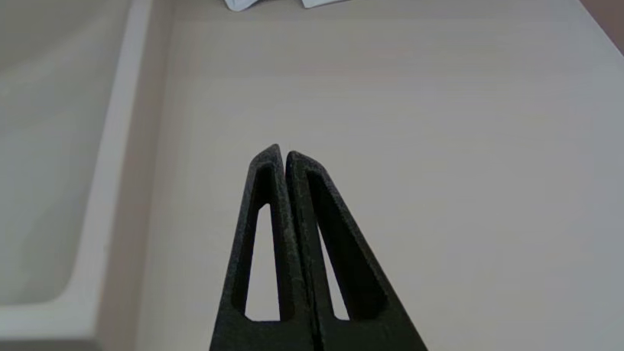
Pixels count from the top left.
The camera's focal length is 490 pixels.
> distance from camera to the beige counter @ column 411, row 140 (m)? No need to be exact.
Approximately 0.36 metres
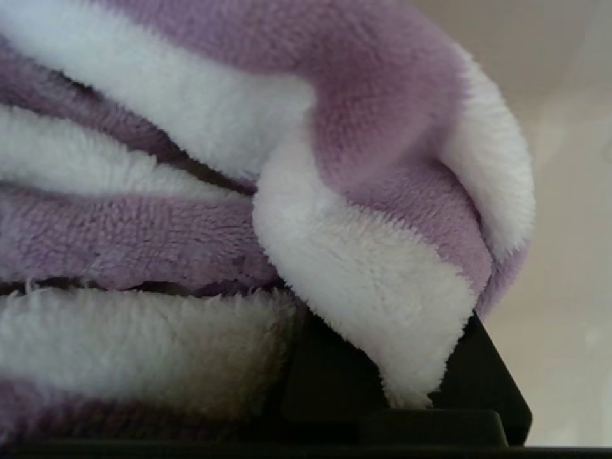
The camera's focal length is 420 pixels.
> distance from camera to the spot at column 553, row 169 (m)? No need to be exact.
Approximately 0.16 metres
